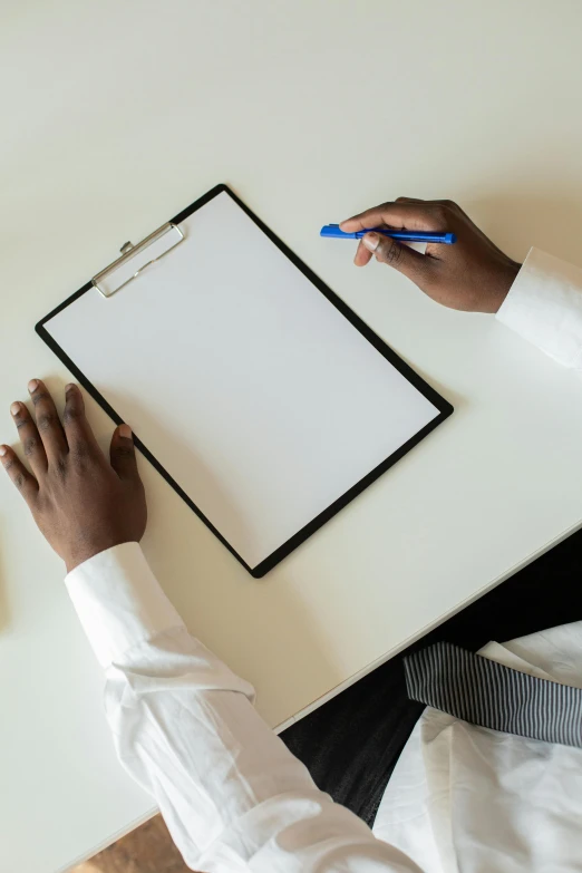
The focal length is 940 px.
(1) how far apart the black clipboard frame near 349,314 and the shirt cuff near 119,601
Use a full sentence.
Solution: Measured in 3D, the distance from the black clipboard frame near 349,314 to the shirt cuff near 119,601 is 0.343 metres.
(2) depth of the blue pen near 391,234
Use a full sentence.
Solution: The distance between the lens and the blue pen near 391,234 is 0.901 metres.
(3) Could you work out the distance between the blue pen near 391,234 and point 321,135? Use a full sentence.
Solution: Between the blue pen near 391,234 and point 321,135, the distance is 0.149 metres.
